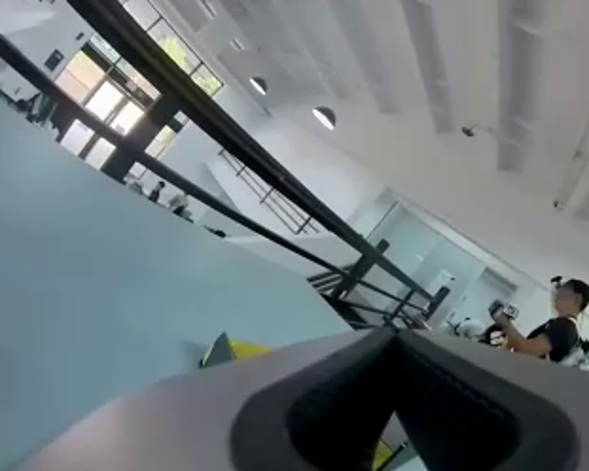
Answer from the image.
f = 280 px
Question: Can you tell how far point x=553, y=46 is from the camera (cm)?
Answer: 162

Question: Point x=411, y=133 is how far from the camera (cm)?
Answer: 516

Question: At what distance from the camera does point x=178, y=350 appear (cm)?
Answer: 35

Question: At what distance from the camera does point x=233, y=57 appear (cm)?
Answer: 585

